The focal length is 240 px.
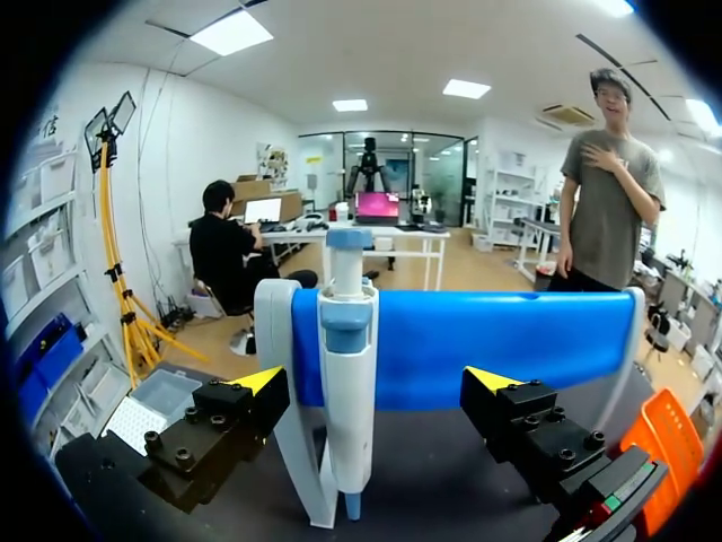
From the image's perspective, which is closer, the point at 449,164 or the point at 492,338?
the point at 492,338

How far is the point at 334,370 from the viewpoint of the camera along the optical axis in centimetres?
8.8

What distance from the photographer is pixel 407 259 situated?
10.896 ft

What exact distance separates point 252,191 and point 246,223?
1522mm

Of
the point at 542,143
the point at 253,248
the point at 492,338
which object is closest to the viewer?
the point at 492,338

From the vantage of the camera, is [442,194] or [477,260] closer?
[477,260]

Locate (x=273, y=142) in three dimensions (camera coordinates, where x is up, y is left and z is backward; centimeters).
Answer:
(263.0, 187.2, -368.4)

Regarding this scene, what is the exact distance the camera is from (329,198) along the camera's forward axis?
541.9cm

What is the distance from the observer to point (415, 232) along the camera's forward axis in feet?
5.238

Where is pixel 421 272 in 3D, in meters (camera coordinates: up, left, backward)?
(0.118, -0.592, -2.891)

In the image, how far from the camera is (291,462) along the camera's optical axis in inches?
5.06

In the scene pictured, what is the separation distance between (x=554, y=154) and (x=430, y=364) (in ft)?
17.752

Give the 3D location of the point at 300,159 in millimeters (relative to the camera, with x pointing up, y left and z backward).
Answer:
(2942, 1733, -5036)

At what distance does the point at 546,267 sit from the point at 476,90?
258.6 cm

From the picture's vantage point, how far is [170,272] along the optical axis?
5.867 feet

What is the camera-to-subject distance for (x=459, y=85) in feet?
7.494

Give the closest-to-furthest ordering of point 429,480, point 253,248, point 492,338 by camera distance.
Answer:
point 492,338 < point 429,480 < point 253,248

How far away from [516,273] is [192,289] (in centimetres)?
382.0

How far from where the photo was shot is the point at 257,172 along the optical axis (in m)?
3.388

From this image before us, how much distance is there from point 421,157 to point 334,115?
7.184 ft

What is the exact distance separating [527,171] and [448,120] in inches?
78.94

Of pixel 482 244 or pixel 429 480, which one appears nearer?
pixel 429 480

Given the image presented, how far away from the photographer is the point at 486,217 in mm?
4037
